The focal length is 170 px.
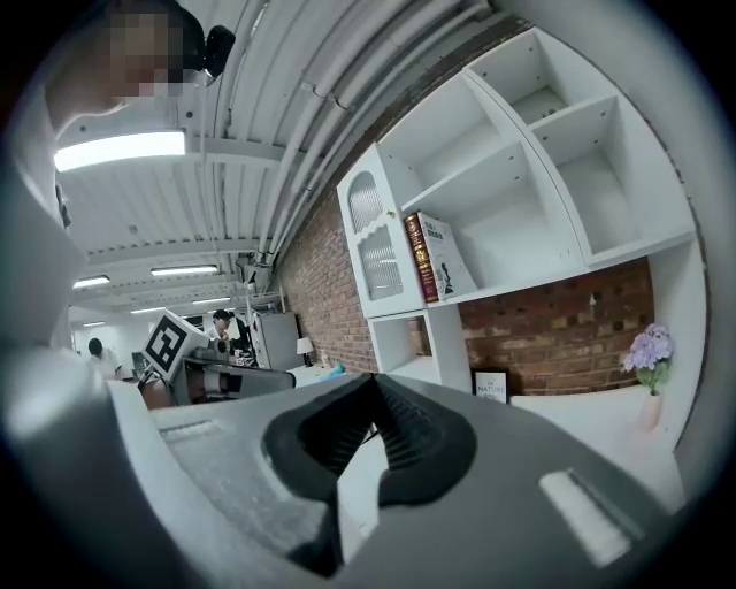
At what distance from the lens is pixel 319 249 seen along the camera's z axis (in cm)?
188.1

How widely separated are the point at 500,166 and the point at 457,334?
22.18 inches

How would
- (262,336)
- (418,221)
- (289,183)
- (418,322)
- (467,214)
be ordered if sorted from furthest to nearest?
1. (262,336)
2. (289,183)
3. (418,322)
4. (467,214)
5. (418,221)

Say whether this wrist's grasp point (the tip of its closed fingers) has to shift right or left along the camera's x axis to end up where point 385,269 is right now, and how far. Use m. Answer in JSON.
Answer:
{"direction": "right", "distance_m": 0.060}

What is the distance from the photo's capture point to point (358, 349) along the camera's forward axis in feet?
4.78

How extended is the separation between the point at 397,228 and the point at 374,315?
0.34 m

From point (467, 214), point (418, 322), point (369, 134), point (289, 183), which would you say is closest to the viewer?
point (467, 214)

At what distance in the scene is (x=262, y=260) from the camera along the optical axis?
116.41 inches

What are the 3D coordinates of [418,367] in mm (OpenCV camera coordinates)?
(199, 331, 686)

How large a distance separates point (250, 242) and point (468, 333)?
354.4cm

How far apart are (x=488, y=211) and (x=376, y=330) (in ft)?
2.08

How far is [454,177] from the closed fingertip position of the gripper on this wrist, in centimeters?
51.1

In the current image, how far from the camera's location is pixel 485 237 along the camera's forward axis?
0.55 m

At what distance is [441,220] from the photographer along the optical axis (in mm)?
642

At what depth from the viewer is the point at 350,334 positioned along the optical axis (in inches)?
61.51

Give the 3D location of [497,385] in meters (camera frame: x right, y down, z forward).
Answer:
(0.491, 0.375, 0.537)

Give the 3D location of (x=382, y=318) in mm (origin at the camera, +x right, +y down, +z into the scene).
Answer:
(43, 110, 659)

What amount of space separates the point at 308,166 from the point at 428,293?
1413 mm

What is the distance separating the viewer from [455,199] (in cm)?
50.3

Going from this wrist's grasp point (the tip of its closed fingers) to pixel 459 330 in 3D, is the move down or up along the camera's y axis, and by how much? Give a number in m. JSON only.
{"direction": "down", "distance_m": 0.106}

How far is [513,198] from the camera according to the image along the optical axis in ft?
1.48

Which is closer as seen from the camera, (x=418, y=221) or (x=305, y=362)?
(x=418, y=221)

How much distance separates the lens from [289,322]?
2545 millimetres

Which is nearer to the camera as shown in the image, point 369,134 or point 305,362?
point 369,134

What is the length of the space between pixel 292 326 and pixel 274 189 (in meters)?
1.95

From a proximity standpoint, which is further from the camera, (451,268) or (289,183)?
(289,183)

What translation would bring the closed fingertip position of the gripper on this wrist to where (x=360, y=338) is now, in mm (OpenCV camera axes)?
(-81, 360, 1314)
